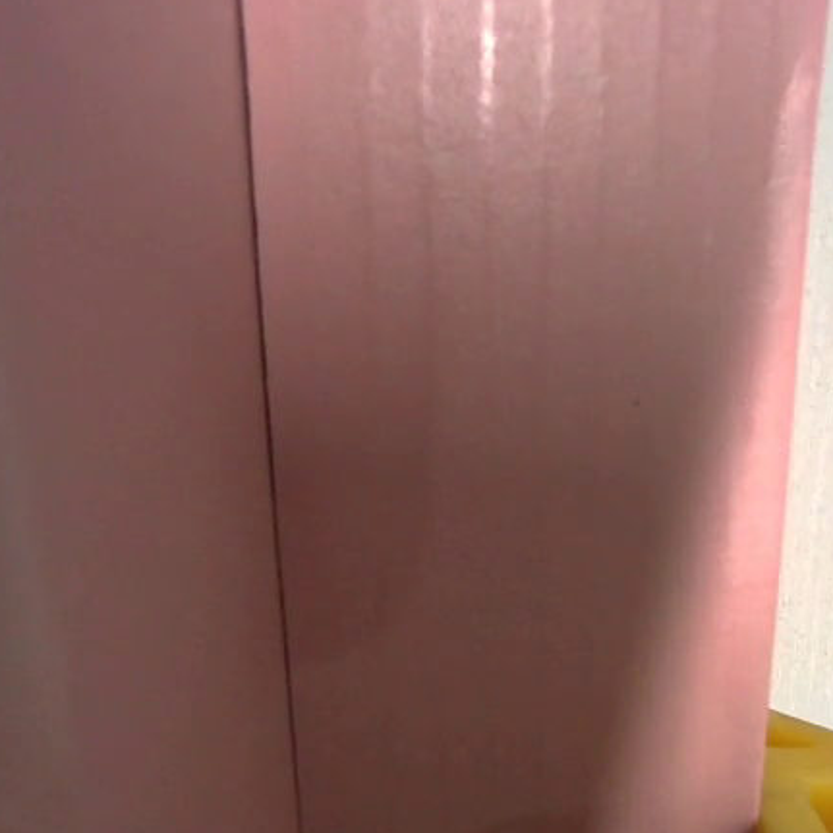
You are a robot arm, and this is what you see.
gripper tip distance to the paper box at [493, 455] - 0.049 m
